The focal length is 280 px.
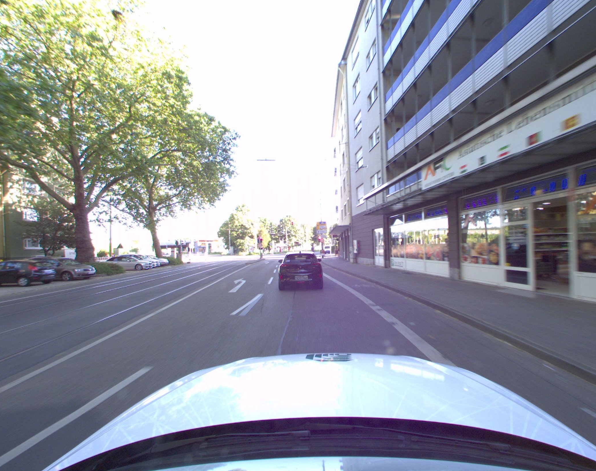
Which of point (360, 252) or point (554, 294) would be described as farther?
point (360, 252)

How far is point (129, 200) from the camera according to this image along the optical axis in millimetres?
33310

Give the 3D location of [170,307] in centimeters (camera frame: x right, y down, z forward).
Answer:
(-354, 202, 822)

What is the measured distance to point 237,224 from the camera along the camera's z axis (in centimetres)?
8021

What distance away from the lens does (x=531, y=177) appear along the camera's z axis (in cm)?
673

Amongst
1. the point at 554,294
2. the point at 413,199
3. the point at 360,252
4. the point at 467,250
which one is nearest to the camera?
the point at 554,294

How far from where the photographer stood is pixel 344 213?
98.4 ft

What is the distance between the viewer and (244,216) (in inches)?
3237

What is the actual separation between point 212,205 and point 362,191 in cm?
2166

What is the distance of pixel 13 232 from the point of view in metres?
30.7

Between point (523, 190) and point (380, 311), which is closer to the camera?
point (380, 311)

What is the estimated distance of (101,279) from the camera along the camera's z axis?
18894 millimetres

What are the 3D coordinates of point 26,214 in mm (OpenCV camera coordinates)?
(-28437, -2065, 32716)

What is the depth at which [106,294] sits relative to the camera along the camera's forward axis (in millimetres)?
11106

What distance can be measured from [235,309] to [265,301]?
1135mm

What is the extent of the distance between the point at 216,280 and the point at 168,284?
2216mm

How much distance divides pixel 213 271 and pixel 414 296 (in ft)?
54.4

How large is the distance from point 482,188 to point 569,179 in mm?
2577

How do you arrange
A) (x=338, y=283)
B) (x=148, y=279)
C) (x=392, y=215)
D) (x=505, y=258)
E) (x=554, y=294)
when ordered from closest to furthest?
(x=554, y=294) < (x=505, y=258) < (x=338, y=283) < (x=392, y=215) < (x=148, y=279)

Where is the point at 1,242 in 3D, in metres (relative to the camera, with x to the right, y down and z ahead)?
(-28.33, 0.75, 29.94)

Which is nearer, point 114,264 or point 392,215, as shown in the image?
point 392,215

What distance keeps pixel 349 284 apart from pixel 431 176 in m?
5.27

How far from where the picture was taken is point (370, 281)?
483 inches
